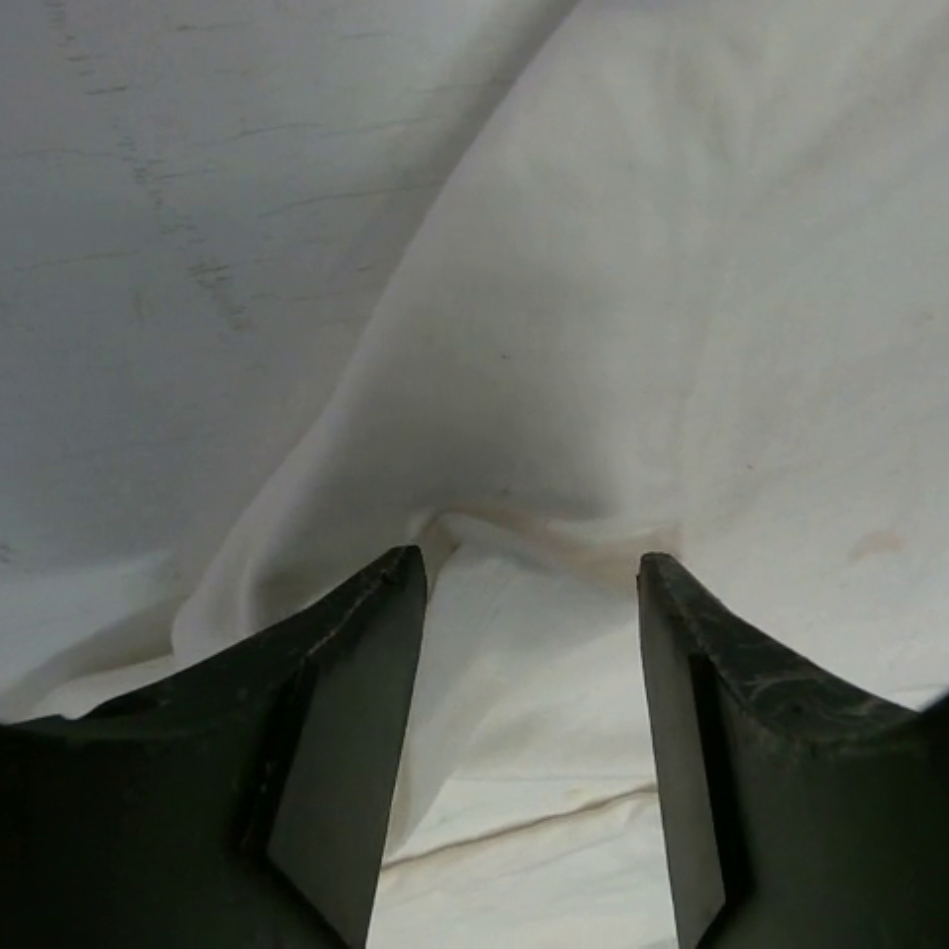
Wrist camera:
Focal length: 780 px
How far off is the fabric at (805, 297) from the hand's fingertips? ~7.7 cm
